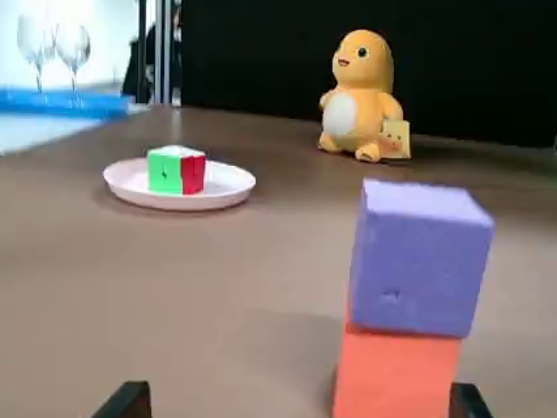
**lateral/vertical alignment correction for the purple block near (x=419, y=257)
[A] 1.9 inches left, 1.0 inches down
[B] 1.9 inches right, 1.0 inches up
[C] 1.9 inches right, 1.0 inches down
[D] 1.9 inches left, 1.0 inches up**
[B] 1.9 inches right, 1.0 inches up

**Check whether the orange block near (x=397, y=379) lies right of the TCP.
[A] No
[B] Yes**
[B] Yes

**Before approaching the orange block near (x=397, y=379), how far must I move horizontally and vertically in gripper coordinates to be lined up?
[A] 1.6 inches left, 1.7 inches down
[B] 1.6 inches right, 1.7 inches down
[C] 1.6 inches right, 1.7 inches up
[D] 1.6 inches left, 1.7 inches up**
[B] 1.6 inches right, 1.7 inches down

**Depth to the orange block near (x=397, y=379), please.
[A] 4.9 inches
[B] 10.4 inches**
[B] 10.4 inches

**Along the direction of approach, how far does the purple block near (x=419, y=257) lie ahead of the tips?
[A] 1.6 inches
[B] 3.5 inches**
[B] 3.5 inches

